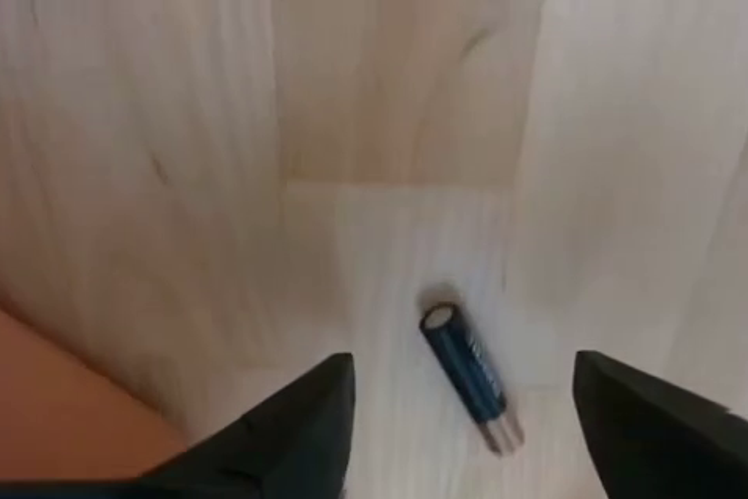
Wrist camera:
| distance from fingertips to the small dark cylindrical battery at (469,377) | 0.004 meters. |
